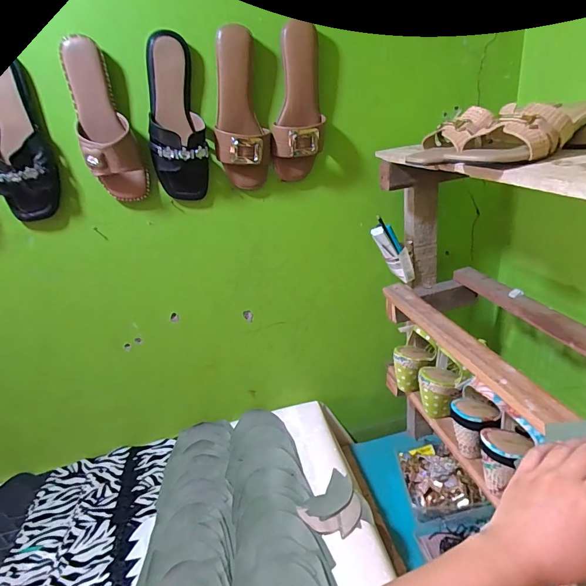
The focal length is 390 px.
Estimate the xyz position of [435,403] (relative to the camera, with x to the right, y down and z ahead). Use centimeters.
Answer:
(25.6, 19.8, 70.0)

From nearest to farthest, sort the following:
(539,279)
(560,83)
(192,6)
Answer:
(192,6)
(560,83)
(539,279)

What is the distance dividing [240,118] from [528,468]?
645mm

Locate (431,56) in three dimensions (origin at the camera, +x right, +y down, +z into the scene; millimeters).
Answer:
(262, -448, 736)

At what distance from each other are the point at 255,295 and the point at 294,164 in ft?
0.94

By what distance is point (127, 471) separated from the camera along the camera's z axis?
0.85 m

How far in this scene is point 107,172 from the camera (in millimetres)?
659

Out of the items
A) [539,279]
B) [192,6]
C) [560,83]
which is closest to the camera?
[192,6]

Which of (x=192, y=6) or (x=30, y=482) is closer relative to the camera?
(x=192, y=6)

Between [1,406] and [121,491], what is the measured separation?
35.4cm

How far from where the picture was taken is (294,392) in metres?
0.96

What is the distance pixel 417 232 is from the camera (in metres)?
0.79

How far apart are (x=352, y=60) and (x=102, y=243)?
585 millimetres

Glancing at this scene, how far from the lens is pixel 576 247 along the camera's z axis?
28.70 inches

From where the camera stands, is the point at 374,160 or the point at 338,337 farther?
the point at 338,337

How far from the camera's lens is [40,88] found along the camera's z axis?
63.7 centimetres

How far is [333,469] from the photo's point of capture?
77.0cm

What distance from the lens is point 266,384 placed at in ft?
3.06

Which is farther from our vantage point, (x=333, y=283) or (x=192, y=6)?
(x=333, y=283)

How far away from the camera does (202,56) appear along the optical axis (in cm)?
64.4

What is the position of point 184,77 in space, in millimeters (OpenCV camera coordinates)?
(-181, -360, 650)

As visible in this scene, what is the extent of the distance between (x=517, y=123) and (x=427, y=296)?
423 mm

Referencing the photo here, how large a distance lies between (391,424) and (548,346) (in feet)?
1.40
